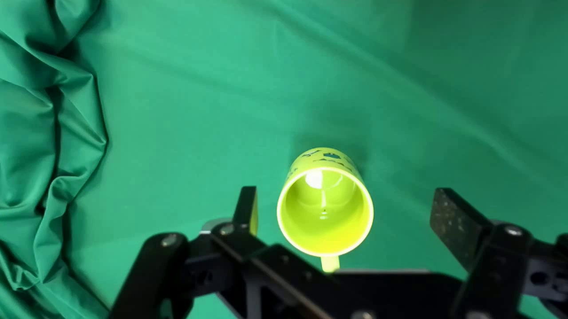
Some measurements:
point (448, 132) range from camera (cm): 35.3
point (32, 280) distance from viewpoint (cm): 43.6
range offset point (36, 163) behind point (461, 39) (cm): 5.6
Distance (point (448, 132), the mug at (325, 212)) (cm): 16.0
